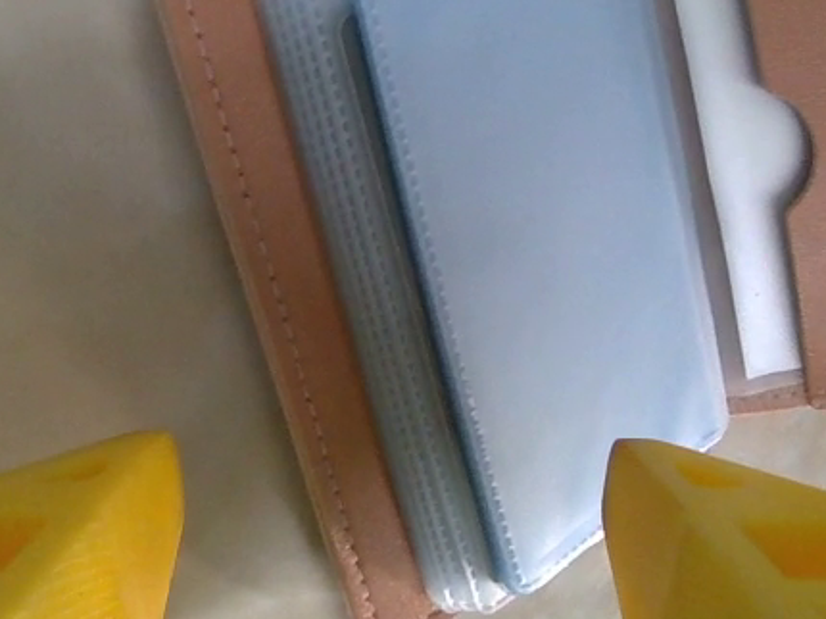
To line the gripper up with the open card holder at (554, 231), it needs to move 2.4 centimetres right.
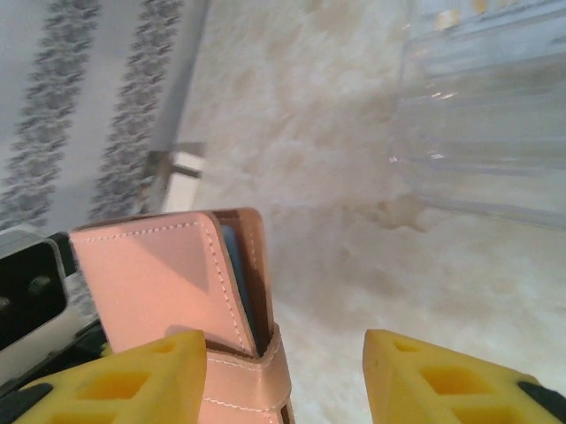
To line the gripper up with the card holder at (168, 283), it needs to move 3.8 centimetres left.
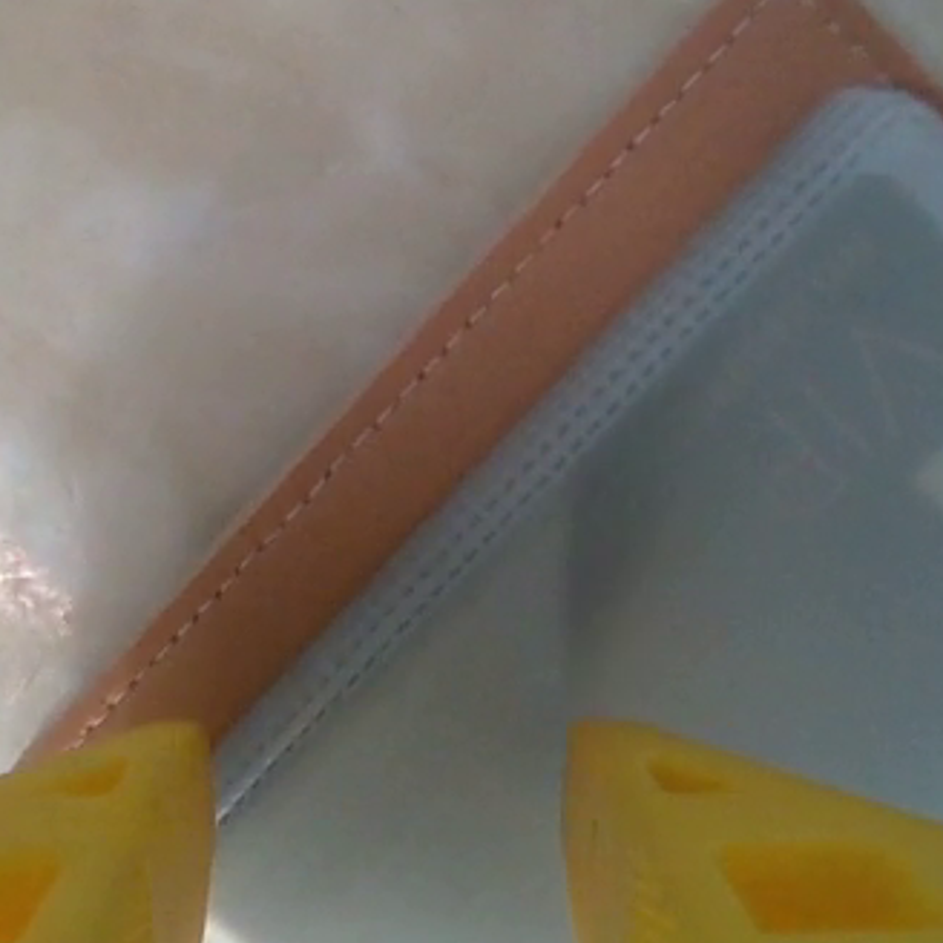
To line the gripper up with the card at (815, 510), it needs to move 3.7 centimetres right.
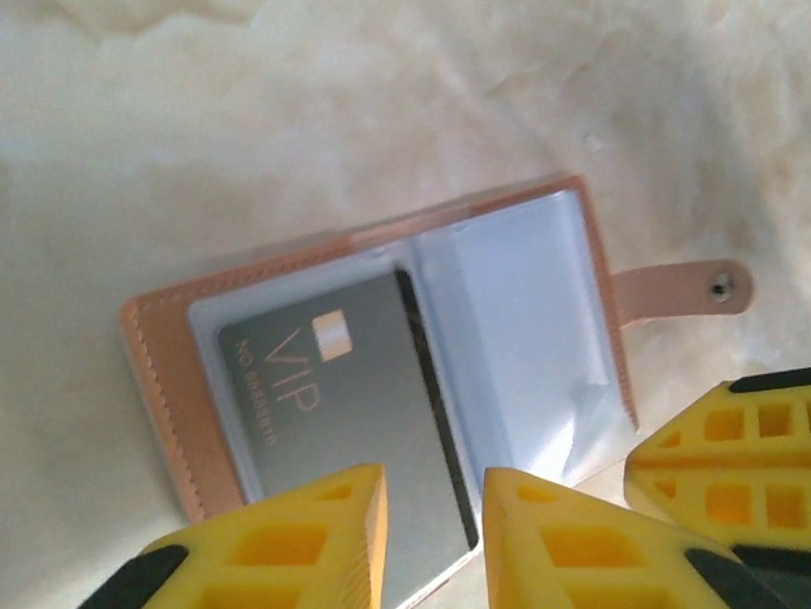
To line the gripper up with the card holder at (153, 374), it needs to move 6.2 centimetres left.
